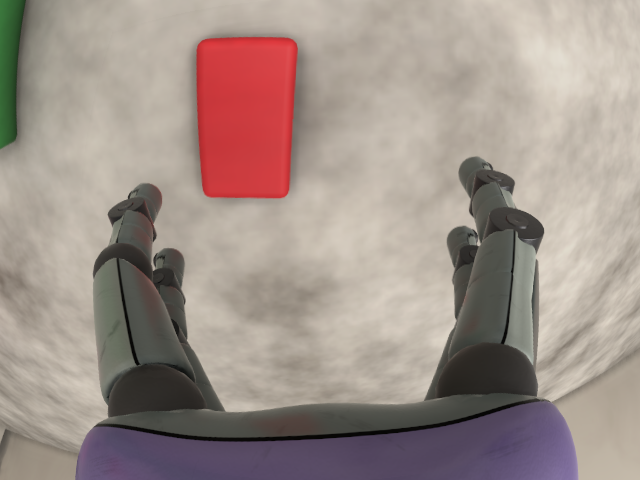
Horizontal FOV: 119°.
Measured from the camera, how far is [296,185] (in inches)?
11.06

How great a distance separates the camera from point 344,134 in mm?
257

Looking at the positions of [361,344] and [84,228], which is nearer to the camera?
[84,228]

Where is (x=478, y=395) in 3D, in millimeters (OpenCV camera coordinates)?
(23, 23, 37)

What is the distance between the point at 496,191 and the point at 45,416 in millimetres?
1280

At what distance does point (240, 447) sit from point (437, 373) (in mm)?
73

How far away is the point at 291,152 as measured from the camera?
0.861ft

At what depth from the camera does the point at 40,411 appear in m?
0.597

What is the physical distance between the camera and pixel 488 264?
0.063m

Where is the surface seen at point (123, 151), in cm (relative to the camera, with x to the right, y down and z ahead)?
(-18.5, -8.3, 24.0)

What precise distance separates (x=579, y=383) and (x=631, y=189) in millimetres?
985

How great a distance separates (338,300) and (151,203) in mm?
288

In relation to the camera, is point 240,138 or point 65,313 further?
point 65,313

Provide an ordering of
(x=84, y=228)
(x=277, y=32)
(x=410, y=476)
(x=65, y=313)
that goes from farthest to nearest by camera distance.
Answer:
(x=65, y=313) → (x=84, y=228) → (x=277, y=32) → (x=410, y=476)

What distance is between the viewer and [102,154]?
23.8 centimetres

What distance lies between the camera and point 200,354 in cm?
41.3

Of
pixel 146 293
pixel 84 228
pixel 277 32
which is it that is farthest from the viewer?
pixel 84 228

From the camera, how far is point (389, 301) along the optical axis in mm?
381

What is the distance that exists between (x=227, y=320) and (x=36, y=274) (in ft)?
0.983

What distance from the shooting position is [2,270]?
11.56 inches

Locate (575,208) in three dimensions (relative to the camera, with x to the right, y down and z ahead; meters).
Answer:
(0.362, -0.045, 0.328)

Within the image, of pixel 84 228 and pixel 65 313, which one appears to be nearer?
pixel 84 228
